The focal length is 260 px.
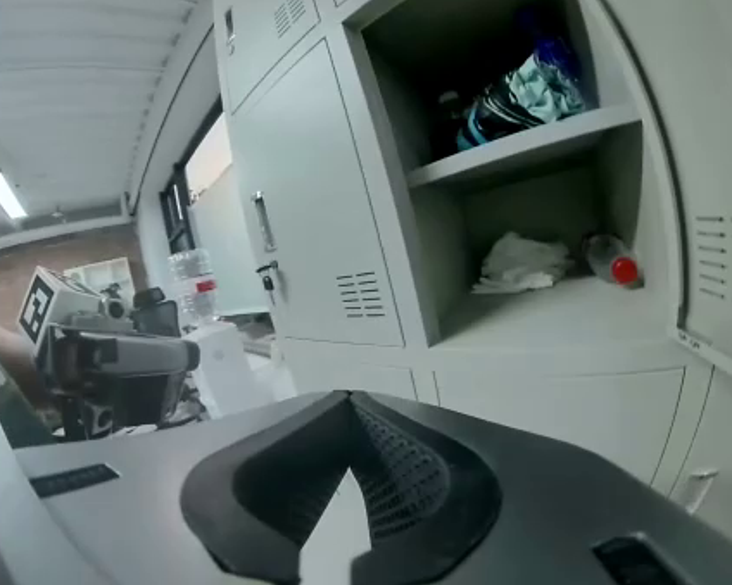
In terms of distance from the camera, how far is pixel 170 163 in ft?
8.05

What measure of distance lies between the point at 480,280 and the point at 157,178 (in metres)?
4.01

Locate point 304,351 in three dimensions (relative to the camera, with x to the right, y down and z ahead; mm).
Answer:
(-109, 106, 458)

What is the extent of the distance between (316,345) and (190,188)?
321.3cm

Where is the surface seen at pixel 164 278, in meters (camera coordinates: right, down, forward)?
(-2.993, -0.139, 3.303)

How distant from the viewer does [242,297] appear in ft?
7.72

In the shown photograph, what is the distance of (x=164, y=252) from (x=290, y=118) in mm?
4131

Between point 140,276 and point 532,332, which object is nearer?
point 532,332

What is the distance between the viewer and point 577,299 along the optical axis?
298 mm

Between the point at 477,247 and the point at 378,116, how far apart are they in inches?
15.60

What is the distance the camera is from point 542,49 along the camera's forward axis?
0.784ft

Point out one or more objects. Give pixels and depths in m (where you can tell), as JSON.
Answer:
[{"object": "red-capped bottle", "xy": [617, 270]}, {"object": "white cloth", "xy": [520, 263], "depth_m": 0.432}, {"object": "umbrella", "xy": [523, 97], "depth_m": 0.196}]

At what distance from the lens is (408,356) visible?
12.77 inches

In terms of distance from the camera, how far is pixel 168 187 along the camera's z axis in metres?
2.96

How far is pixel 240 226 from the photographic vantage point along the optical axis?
6.698 ft

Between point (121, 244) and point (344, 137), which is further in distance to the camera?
point (121, 244)

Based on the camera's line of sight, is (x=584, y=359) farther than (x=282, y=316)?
No

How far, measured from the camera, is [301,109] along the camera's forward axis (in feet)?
1.00
